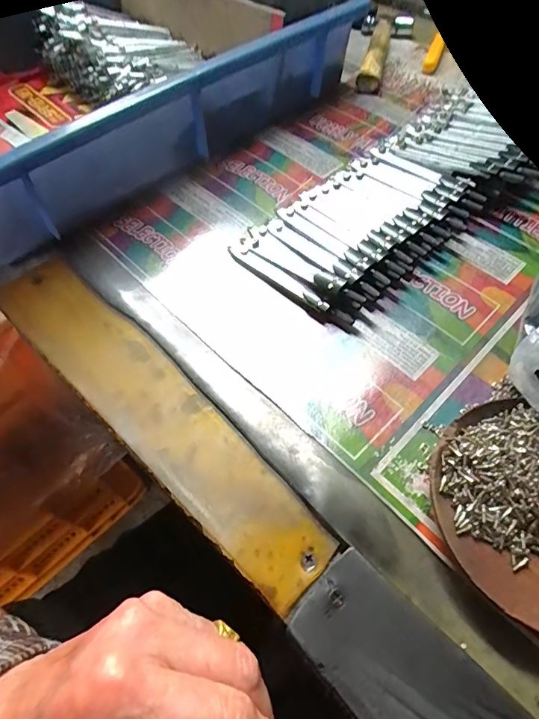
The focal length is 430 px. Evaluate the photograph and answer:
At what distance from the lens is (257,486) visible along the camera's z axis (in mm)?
233

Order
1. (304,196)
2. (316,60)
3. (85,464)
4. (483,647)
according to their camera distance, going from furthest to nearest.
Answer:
1. (85,464)
2. (316,60)
3. (304,196)
4. (483,647)

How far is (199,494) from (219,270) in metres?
0.171

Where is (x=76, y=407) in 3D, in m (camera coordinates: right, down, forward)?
(-0.259, 0.065, 0.571)

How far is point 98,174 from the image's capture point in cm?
32.7

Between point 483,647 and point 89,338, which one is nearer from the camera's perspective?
point 483,647

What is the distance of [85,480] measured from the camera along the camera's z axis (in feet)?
2.149

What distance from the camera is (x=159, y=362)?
277mm

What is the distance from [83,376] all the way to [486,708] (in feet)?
0.873

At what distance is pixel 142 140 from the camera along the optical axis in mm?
333

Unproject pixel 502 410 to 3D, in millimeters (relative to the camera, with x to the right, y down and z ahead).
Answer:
(132, 29, 241)

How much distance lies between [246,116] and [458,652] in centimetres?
41.7

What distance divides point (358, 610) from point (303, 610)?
0.025 metres

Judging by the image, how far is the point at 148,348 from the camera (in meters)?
0.281

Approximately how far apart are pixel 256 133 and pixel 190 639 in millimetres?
410

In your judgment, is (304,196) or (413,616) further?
(304,196)

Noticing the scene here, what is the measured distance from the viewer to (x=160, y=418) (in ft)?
0.843

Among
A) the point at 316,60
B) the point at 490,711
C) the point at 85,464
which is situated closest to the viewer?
the point at 490,711

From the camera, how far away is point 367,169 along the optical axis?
36.4 centimetres

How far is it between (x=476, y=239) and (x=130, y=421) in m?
0.289

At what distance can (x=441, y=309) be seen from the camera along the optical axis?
0.975 ft

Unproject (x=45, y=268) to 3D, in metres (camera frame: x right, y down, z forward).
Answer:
(-0.170, -0.069, 0.323)
